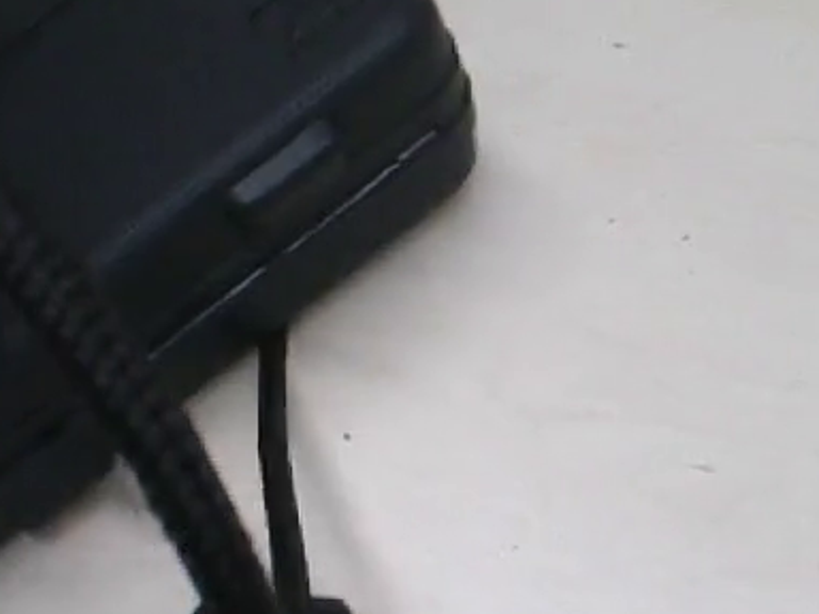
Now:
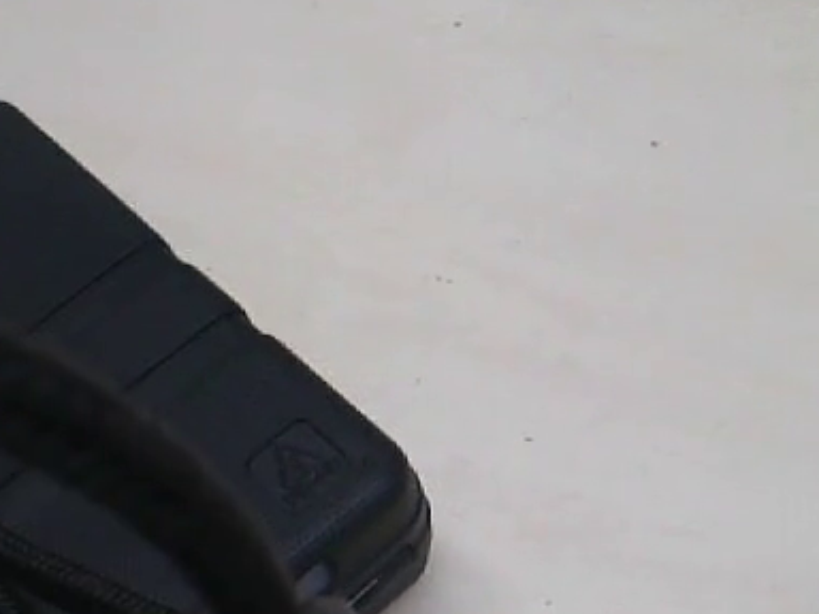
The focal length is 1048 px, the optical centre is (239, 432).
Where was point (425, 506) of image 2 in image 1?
[462, 77]
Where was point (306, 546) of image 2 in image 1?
[304, 99]
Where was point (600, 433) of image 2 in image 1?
[705, 33]
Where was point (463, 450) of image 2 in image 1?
[538, 59]
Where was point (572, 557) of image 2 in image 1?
[647, 169]
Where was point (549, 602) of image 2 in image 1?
[611, 216]
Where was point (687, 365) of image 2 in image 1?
out of view
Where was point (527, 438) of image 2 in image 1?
[616, 42]
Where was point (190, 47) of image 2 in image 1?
out of view
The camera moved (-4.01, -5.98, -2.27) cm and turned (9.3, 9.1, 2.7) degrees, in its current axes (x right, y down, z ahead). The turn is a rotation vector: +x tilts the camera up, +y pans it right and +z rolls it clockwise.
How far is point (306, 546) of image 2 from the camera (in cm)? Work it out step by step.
Same point in image 1: (304, 99)
Lens distortion: small
With the camera's turn undone = (304, 99) rotated by (-9.3, -9.1, -2.7) degrees = (126, 279)
Disparity in y = 279 - 546 = -267 px
Pixels from centre = 279 - 432 = -153 px
Depth = (focal length * move down - pixels from centre * move ahead) / disparity = (1048 * (-5.98) - (-153) * (-2.27)) / (-267) = (-6267.04 - 347.31) / (-267) = -6614.35 / (-267) = 24.8 cm
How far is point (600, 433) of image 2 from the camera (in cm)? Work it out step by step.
Same point in image 1: (705, 33)
Lens distortion: small
With the camera's turn undone = (705, 33) rotated by (-9.3, -9.1, -2.7) degrees = (488, 218)
Disparity in y = 218 - 433 = -215 px
Pixels from centre = 218 - 432 = -214 px
Depth = (focal length * move down - pixels from centre * move ahead) / disparity = (1048 * (-5.98) - (-214) * (-2.27)) / (-215) = (-6267.04 - 485.78) / (-215) = -6752.82 / (-215) = 31.4 cm
